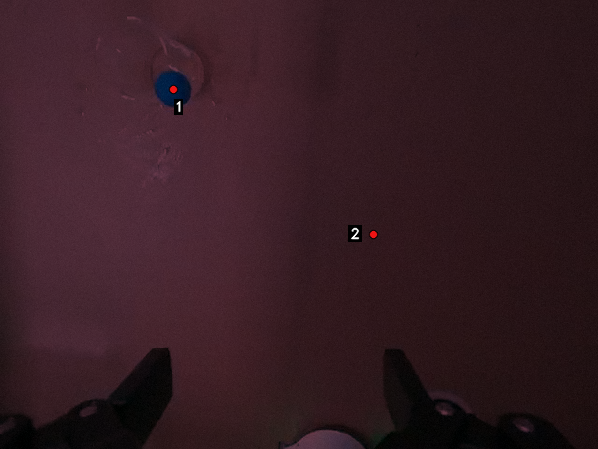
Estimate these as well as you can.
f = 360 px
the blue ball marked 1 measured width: 0.034 m
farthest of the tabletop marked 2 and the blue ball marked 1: the tabletop
